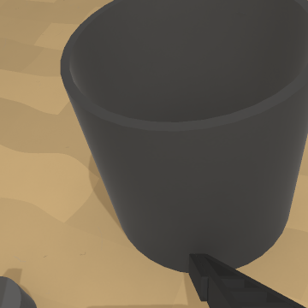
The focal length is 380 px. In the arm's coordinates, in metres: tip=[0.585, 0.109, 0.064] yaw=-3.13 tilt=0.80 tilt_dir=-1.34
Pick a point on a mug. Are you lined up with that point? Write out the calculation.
Mug: pixel (196, 77)
Spot straight below the gripper: (109, 288)
Gap right in the image ≈ 0.045 m
Gap up in the image ≈ 0.076 m
Image right, in the arm's axes = (cos(yaw), sin(yaw)) = (cos(-3.13), sin(-3.13)) = (-1.000, -0.012)
Image up, in the arm's axes = (-sin(yaw), cos(yaw)) = (0.012, -1.000)
Move = gap right × image right + gap up × image up = 0.045 × (-1.000, -0.012) + 0.076 × (0.012, -1.000) = (-0.044, -0.077) m
Goal = tip + move = (0.585, 0.109) + (-0.044, -0.077) = (0.541, 0.032) m
Length of the move = √((-0.044)² + (-0.077)²) = 0.089 m
Lined up (within 0.02 m)? 0.089 ≥ 0.02, so no
